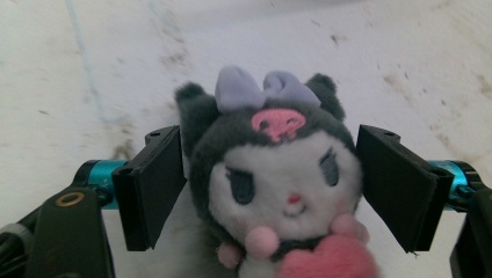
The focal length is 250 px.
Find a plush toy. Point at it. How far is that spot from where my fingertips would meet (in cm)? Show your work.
Where the fingertips would meet: at (267, 155), depth ~ 11.4 cm
Plush toy: at (275, 170), depth ~ 7.7 cm
Forward = object depth - fingertip depth = 7.7 - 11.4 = -3.7 cm
Right of the fingertips ~ -0.1 cm
Down from the fingertips ~ 0.2 cm
Straight-line distance = sqrt(forward**2 + right**2 + down**2) = sqrt((-3.7)**2 + (-0.1)**2 + 0.2**2) = 3.7 cm
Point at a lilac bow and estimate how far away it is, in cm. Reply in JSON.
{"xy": [231, 99], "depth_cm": 9.6}
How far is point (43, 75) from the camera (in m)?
0.150
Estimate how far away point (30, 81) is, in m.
0.147
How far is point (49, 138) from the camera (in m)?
0.131
